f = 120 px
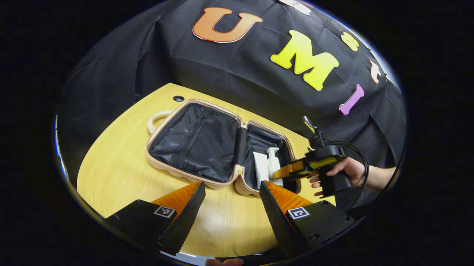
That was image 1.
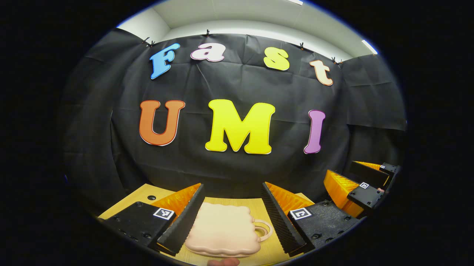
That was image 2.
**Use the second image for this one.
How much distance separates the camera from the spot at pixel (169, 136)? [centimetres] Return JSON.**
{"value_cm": 54.7}

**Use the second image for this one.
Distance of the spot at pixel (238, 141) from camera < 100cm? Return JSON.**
{"value": true}

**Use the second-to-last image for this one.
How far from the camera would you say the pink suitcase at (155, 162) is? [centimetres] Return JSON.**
{"value_cm": 19.8}

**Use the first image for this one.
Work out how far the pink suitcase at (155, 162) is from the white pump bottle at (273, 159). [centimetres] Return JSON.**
{"value_cm": 38.9}

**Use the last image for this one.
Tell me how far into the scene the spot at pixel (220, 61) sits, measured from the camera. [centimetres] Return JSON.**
{"value_cm": 55.7}

